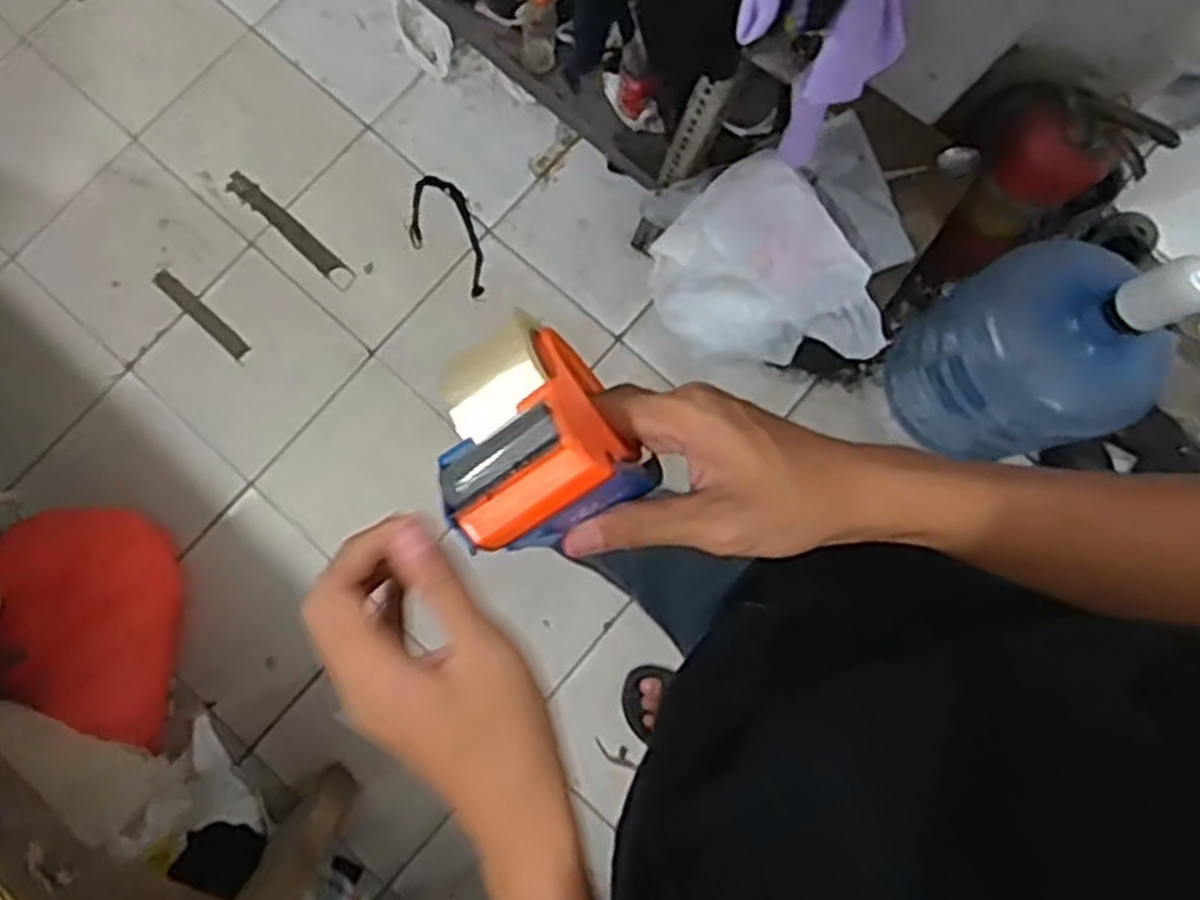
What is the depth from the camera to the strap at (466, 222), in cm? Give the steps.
Edge pixels: (435, 175), (474, 299)
Actual size across the view ≈ 23.6 cm
Apparent size = √((474 - 435)² + (299 - 175)²) = 130 px
Focal length ≈ 920 px
Depth = focal length × actual size / apparent size = 920 × 23.6 / 130 = 167.0 cm
